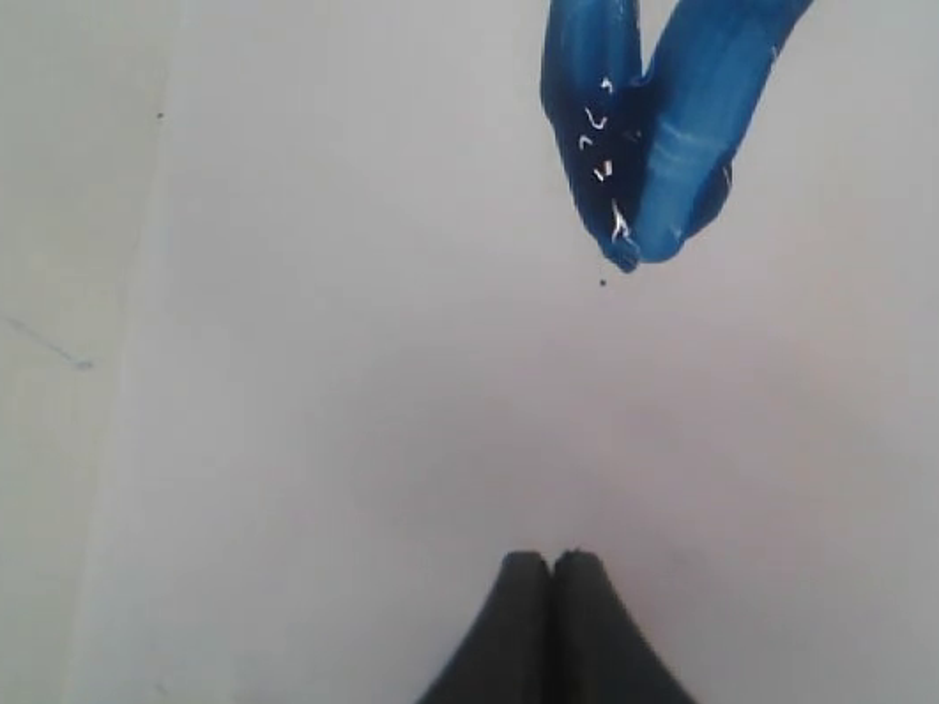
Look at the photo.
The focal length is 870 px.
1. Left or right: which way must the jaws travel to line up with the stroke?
right
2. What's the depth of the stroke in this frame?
16.5 cm
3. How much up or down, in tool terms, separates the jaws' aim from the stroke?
up by 5.7 cm
